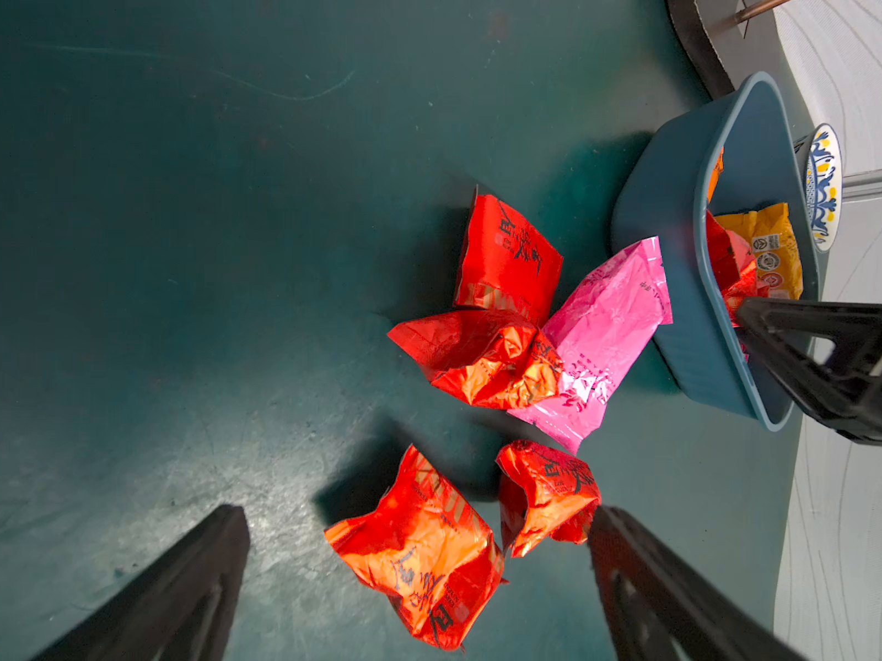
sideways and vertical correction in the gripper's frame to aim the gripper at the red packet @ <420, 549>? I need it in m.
Move the gripper 0.001 metres left and 0.070 metres down.
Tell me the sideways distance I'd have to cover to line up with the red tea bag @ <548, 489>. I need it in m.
Just about 0.063 metres right.
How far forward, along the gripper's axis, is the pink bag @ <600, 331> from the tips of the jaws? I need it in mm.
About 116 millimetres, forward only.
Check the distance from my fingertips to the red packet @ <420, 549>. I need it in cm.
It's 8.1 centimetres.
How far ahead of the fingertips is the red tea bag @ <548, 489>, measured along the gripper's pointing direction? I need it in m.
The red tea bag @ <548, 489>: 0.066 metres.
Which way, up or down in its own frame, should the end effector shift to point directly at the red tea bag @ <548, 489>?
Shift down.
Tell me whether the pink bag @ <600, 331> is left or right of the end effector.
Right, as far as I can tell.
